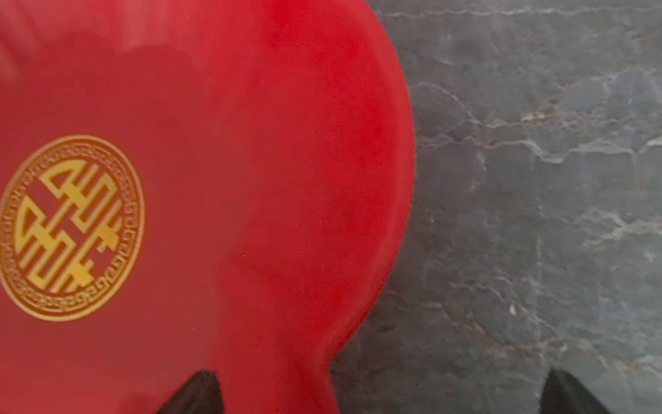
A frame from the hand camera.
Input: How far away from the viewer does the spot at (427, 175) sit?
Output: It's 137 mm away.
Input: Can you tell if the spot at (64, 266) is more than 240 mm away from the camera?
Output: nope
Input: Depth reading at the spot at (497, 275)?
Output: It's about 129 mm away.
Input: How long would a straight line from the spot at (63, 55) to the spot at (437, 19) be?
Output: Roughly 146 mm.
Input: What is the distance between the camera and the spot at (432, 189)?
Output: The spot at (432, 189) sits about 136 mm away.
